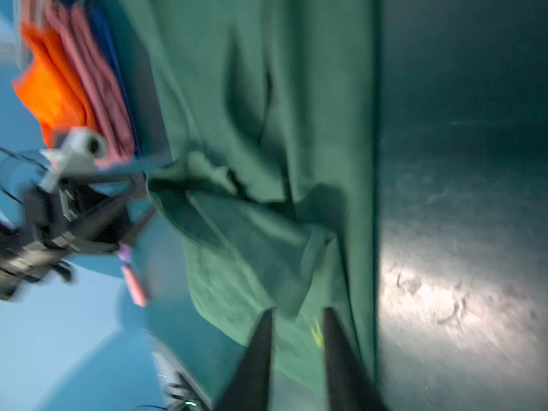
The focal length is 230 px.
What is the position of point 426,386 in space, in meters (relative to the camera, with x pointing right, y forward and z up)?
(0.100, 0.148, -0.111)

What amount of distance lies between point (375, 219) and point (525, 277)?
0.237 feet

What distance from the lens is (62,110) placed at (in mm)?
376

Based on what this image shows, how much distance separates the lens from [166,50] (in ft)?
0.780

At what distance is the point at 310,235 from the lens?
0.151m

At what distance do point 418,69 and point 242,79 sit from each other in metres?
0.121

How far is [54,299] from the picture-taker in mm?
605

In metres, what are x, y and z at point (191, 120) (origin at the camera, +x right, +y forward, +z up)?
(-0.084, 0.244, 0.083)

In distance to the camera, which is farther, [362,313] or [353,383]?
[362,313]

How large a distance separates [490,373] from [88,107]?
1.636ft

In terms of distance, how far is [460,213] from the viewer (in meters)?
0.110

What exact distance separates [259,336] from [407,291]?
4.27 inches

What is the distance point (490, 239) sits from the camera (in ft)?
0.342

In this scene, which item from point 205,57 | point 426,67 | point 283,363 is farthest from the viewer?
point 283,363

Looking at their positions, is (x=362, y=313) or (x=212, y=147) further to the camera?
(x=212, y=147)

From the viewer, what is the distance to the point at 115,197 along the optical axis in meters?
0.243

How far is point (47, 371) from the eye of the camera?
0.622m

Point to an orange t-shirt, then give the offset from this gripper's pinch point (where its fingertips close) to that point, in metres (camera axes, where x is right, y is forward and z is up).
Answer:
(53, 92), offset (-0.334, 0.271, 0.205)
